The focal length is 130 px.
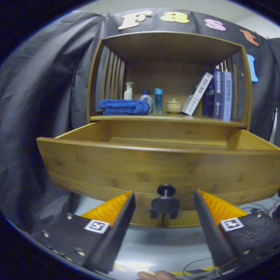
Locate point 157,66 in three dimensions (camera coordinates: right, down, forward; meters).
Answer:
(0.079, -0.502, 0.632)

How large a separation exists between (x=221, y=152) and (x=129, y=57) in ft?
2.32

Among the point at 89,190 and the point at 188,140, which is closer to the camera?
the point at 89,190

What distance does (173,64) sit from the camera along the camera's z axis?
61.1cm

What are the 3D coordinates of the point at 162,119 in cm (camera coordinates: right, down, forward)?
(6.3, -7.0, 36.2)

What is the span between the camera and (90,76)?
361 mm

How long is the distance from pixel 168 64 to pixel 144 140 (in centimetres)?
54.4

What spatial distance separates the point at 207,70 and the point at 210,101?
0.959 ft

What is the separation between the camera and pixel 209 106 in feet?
1.72

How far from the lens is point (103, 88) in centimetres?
46.9

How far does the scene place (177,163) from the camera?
151mm

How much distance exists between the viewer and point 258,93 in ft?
1.83

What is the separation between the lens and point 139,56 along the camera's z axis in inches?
21.80

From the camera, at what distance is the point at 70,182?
21.8cm

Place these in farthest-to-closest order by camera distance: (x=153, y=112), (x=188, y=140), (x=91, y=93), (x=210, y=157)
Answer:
(x=153, y=112) → (x=188, y=140) → (x=91, y=93) → (x=210, y=157)

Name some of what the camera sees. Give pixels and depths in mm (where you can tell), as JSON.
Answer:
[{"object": "cabinet", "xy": [168, 43]}, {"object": "pump bottle", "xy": [128, 91], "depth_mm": 625}, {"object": "folded blue towel", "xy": [124, 107], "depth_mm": 428}, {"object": "countertop", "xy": [186, 118]}, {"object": "bamboo drawer", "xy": [167, 167], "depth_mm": 156}, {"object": "small lidded jar", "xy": [173, 105], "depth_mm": 575}]

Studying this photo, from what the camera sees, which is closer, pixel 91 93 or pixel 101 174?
pixel 101 174

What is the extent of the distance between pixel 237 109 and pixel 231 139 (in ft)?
0.57
